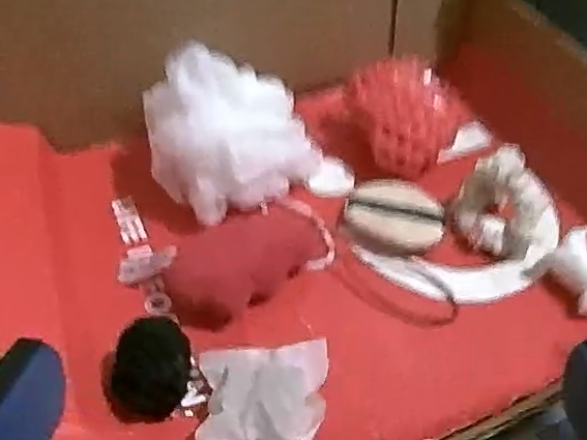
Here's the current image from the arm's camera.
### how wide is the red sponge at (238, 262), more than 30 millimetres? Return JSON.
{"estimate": true}

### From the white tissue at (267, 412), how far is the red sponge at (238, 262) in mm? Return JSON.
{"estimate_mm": 72}

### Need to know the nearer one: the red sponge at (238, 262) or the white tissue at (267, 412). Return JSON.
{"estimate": "white tissue"}

